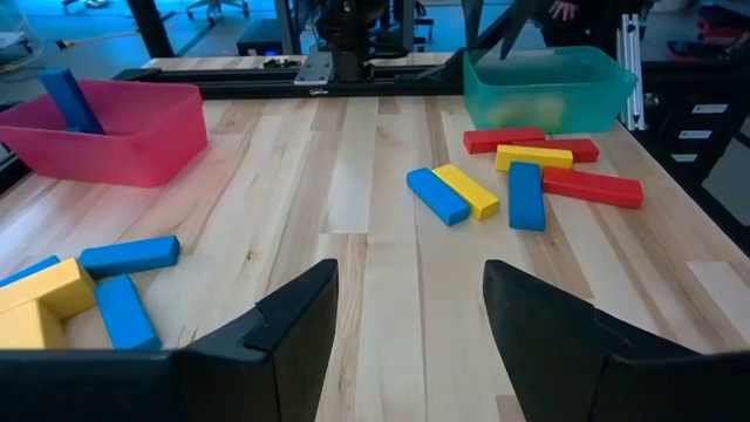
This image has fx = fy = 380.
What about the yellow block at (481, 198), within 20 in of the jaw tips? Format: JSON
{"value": true}

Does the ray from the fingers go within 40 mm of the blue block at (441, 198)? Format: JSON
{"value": false}

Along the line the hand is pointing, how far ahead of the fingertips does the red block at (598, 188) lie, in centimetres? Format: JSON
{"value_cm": 25.6}

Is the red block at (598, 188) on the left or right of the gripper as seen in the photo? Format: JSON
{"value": "right"}

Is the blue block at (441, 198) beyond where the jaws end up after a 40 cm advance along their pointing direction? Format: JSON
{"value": false}

